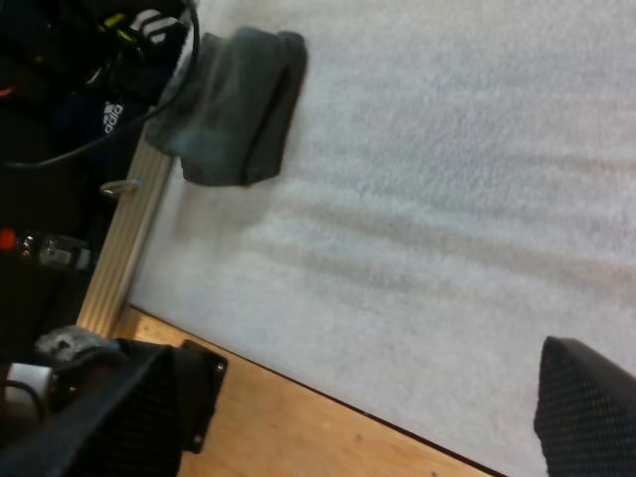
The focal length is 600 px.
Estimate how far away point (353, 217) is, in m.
0.536
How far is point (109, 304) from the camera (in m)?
0.828
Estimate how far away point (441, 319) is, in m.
0.447
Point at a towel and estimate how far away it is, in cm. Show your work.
Location: (239, 104)
Opposite edges: (204, 185), (246, 27)
Size in pixels = √((246 − 204)² + (185 − 27)²) = 163 px
True size ≈ 18.5 cm
Distance from the camera = focal length × true size / size in pixels = 600 × 18.5 / 163 = 68.1 cm
